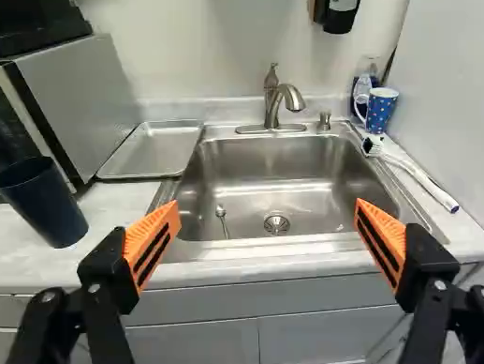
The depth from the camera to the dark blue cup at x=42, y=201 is 14.9 inches.
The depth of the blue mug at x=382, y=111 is 29.2 inches.
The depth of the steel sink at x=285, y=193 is 33.2 inches.
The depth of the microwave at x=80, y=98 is 21.0 inches.
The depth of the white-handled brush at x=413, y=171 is 23.8 inches.
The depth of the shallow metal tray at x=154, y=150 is 28.1 inches.
